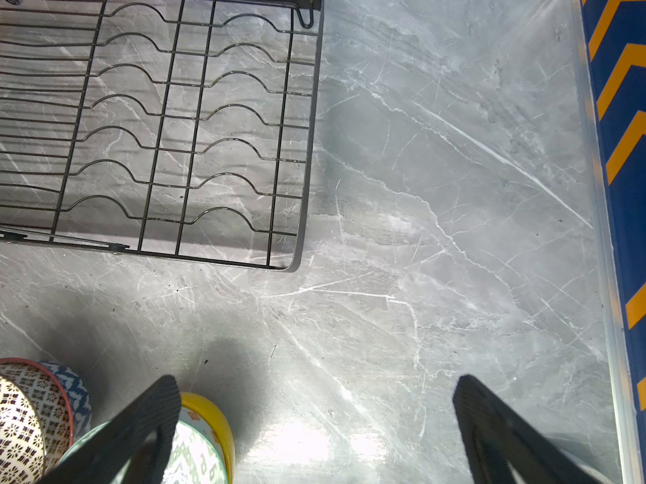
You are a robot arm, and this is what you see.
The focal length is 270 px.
<question>Suppose the yellow bowl near 211,418 gets flicked horizontally so it crosses the whole picture before leaving. Does it go right or left?</question>
<answer>right</answer>
<question>If a crop mistakenly cut the part of the yellow bowl near 211,418 out of the photo, which half was kept, right or left?</question>
<answer>right</answer>
